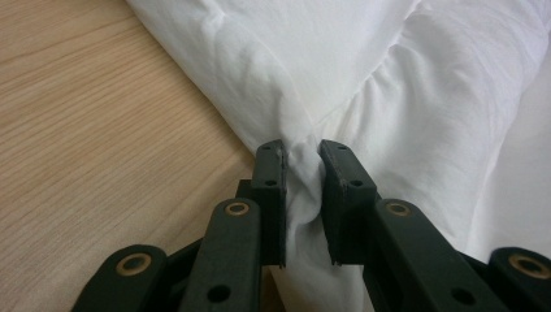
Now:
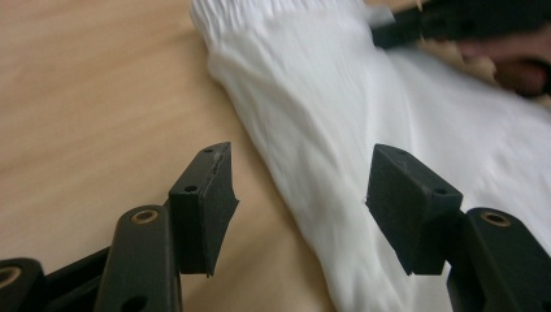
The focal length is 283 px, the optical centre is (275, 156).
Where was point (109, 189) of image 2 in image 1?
[70, 106]
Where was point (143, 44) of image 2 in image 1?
out of view
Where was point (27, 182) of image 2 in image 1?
out of view
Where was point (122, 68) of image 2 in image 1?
out of view
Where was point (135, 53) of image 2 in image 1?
out of view
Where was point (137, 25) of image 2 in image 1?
out of view
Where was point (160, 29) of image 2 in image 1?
out of view
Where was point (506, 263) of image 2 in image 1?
on the gripper
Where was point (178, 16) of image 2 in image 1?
out of view
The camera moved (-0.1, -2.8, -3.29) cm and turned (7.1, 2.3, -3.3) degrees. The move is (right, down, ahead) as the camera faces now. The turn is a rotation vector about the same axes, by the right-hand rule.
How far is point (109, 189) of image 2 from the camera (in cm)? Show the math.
Match in image 1: (70, 106)
Lens distortion: small
With the camera's turn undone = (70, 106) rotated by (-7.1, -2.3, 3.3) degrees = (58, 128)
Parallax in y = 128 - 189 = -61 px
Pixels from centre = 128 - 156 = -28 px
Depth = (focal length × move down - pixels from centre × move ahead) / parallax = (283 × (-2.8) - (-28) × (-3.29)) / (-61) = (-792.4 - 92.12) / (-61) = -884.52 / (-61) = 14.5 cm
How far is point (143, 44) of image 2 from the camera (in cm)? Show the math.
Match in image 1: out of view, so can't triangulate
Depth by eye ≈ 20.3 cm
